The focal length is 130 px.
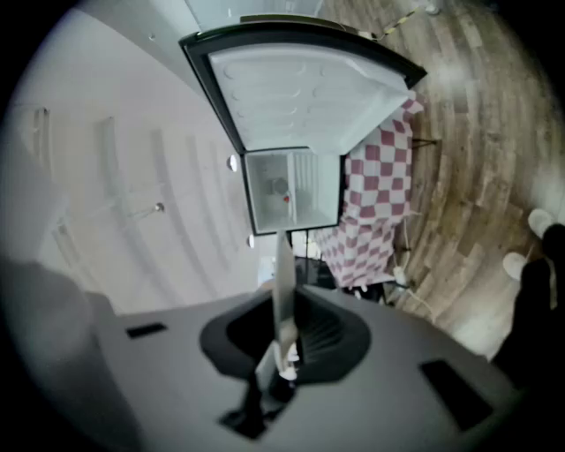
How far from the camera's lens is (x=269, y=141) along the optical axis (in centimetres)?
41.8

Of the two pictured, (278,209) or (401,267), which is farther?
(401,267)

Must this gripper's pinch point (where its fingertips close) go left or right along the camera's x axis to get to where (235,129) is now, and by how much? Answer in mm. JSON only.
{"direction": "left", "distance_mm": 133}

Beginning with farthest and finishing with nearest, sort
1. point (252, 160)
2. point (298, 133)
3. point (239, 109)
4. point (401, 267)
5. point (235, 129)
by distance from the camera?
point (401, 267), point (252, 160), point (298, 133), point (235, 129), point (239, 109)

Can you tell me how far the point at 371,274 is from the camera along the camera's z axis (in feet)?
2.646

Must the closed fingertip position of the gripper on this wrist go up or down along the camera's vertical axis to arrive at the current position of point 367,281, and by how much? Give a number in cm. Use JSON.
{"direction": "down", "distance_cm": 35.6}

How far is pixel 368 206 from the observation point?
1.791 ft

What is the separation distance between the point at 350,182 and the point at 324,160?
0.700ft

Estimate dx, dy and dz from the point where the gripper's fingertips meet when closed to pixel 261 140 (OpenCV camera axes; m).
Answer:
(-0.071, -0.336, 0.302)

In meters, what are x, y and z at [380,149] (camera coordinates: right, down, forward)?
(0.395, -0.306, 0.440)

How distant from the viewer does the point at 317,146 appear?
438mm

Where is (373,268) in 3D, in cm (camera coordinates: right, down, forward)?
(59.7, 30.4, 77.0)

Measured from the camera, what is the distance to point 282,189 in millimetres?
761

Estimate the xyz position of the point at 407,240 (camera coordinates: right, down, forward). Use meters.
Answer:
(1.072, 0.150, 0.916)

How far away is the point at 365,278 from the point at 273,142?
38.61 inches

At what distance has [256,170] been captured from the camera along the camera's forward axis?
2.294 feet

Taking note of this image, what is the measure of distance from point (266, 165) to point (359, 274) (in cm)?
89.1

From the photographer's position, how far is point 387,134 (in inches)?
16.35

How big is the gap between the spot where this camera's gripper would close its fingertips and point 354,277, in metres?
0.865

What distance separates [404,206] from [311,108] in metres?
0.641

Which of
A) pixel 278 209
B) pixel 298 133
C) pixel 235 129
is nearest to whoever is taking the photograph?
pixel 235 129

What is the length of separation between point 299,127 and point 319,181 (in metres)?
0.444

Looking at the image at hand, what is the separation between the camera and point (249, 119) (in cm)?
29.5

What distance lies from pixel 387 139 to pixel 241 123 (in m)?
0.570

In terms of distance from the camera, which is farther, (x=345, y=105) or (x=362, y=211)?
(x=362, y=211)

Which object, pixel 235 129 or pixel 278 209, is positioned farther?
pixel 278 209

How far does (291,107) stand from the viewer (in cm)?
26.8
